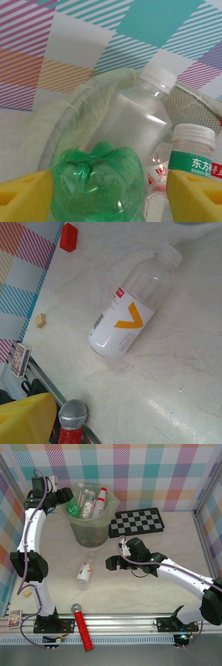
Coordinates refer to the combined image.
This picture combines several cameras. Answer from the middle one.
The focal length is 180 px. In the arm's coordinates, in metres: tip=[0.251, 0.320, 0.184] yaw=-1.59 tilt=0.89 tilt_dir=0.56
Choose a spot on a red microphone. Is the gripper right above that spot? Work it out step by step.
Red microphone: at (72, 420)
Where the gripper would land: (214, 387)
Offset right in the picture ≈ -0.232 m
Offset up in the picture ≈ -0.058 m
Picture right, in the arm's axes = (cos(yaw), sin(yaw)) = (cos(-1.59), sin(-1.59)) = (-0.019, -1.000)
Picture up, in the arm's axes = (-sin(yaw), cos(yaw)) = (1.000, -0.019)
Move = offset right × picture right + offset up × picture up = -0.232 × (-0.019, -1.000) + (-0.058) × (1.000, -0.019) = (-0.054, 0.233) m
Goal = tip + move = (0.251, 0.320) + (-0.054, 0.233) = (0.197, 0.553) m
Length of the move = √((-0.054)² + 0.233²) = 0.239 m
Lined up (within 0.02 m)? 0.239 ≥ 0.02, so no
